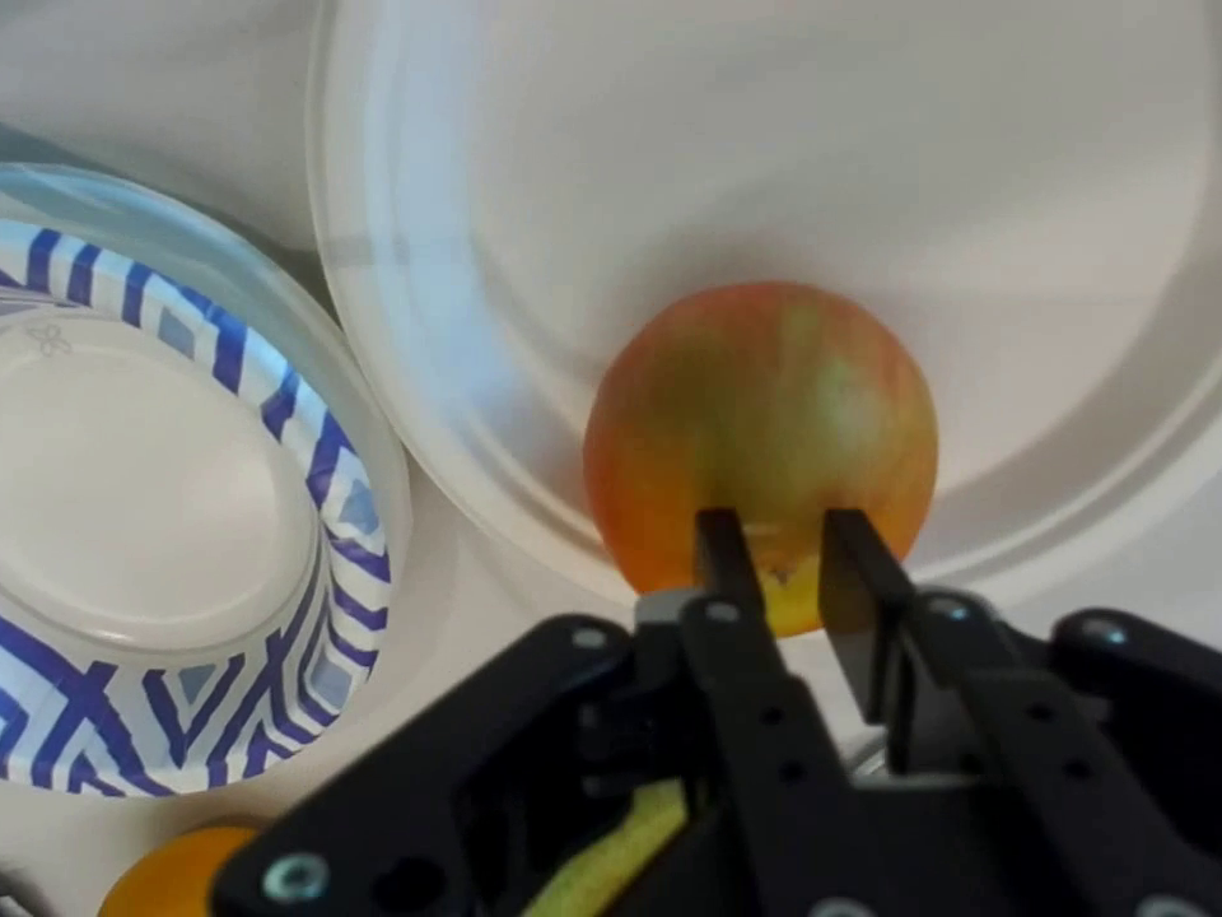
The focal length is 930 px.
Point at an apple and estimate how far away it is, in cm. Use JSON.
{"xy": [765, 406], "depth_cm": 17.3}
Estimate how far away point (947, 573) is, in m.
0.244
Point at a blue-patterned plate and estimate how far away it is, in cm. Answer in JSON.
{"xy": [117, 471], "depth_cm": 24.3}
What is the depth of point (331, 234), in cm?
20.3
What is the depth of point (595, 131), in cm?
20.4
